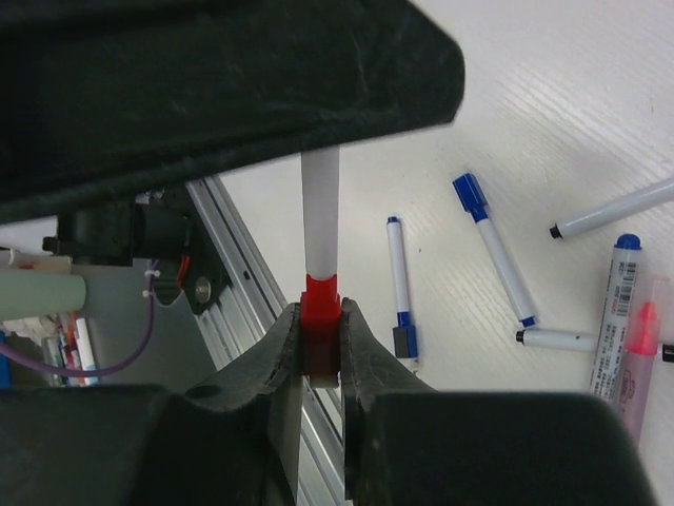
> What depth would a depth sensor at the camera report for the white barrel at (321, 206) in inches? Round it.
Around 4 inches
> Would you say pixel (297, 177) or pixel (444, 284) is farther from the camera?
Pixel (297, 177)
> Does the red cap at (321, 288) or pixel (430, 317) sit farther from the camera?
Pixel (430, 317)
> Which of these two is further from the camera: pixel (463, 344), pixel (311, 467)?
Pixel (311, 467)
